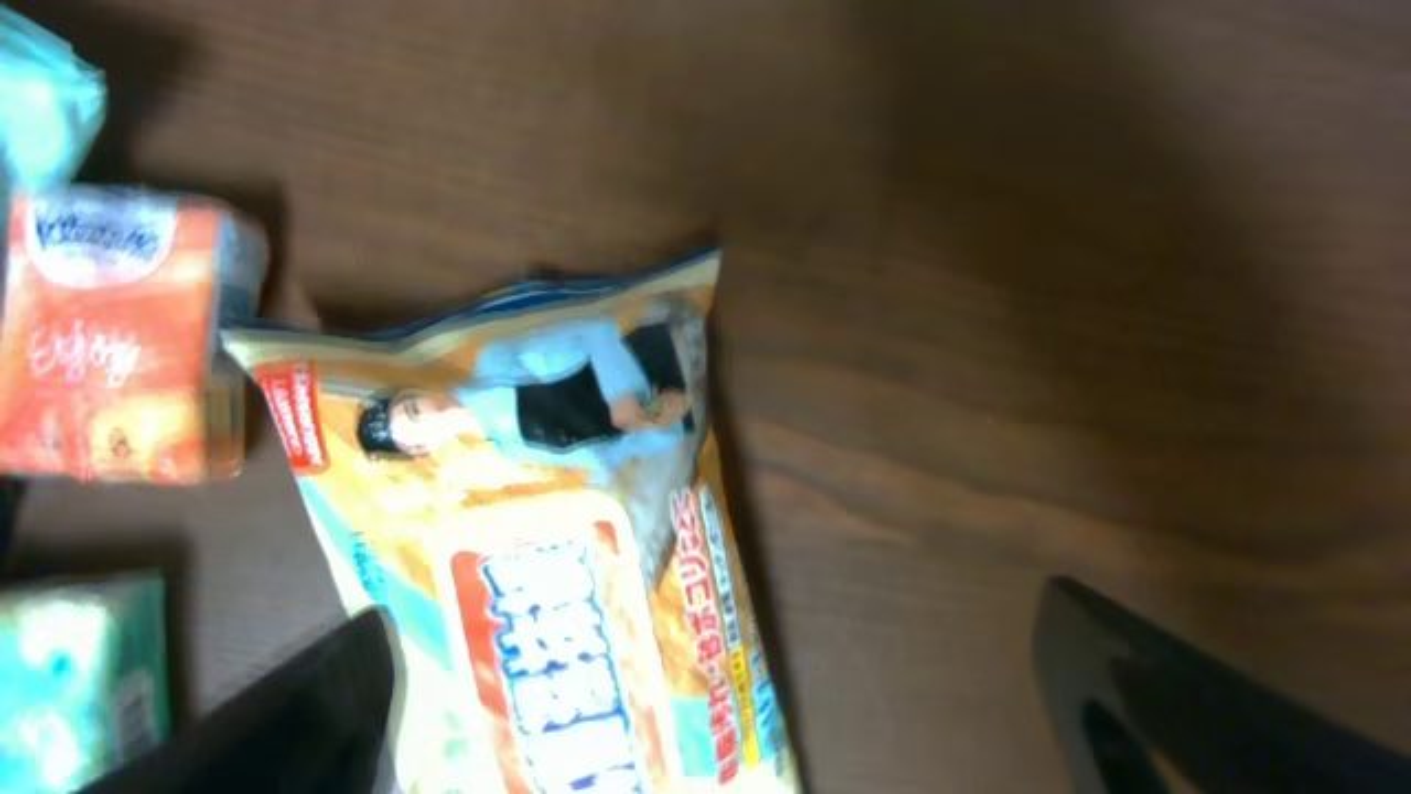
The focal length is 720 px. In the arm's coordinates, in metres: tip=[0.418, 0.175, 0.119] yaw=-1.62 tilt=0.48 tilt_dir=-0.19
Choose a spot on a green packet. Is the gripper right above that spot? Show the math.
Green packet: pixel (80, 627)
Going straight down, the gripper lands at: (674, 545)
Offset right in the image ~ -0.153 m
Offset up in the image ~ -0.023 m
Image right, in the arm's axes = (cos(yaw), sin(yaw)) = (cos(-1.62), sin(-1.62)) = (-0.049, -0.999)
Image up, in the arm's axes = (-sin(yaw), cos(yaw)) = (0.999, -0.049)
Move = offset right * image right + offset up * image up = -0.153 * (-0.049, -0.999) + (-0.023) * (0.999, -0.049) = (-0.015, 0.154) m
Goal = tip + move = (0.418, 0.175) + (-0.015, 0.154) = (0.403, 0.329) m
Length of the move = sqrt((-0.015)**2 + 0.154**2) = 0.155 m
Lined up (within 0.02 m)? 0.155 >= 0.02, so no
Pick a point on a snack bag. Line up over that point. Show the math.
Snack bag: pixel (135, 261)
Going straight down, the gripper lands at: (674, 545)
Offset right in the image ~ -0.139 m
Offset up in the image ~ 0.071 m
Image right, in the arm's axes = (cos(yaw), sin(yaw)) = (cos(-1.62), sin(-1.62)) = (-0.049, -0.999)
Image up, in the arm's axes = (-sin(yaw), cos(yaw)) = (0.999, -0.049)
Move = offset right * image right + offset up * image up = -0.139 * (-0.049, -0.999) + 0.071 * (0.999, -0.049) = (0.078, 0.135) m
Goal = tip + move = (0.418, 0.175) + (0.078, 0.135) = (0.496, 0.310) m
Length of the move = sqrt(0.078**2 + 0.135**2) = 0.156 m
Already lined up (within 0.02 m)? 0.156 >= 0.02, so no
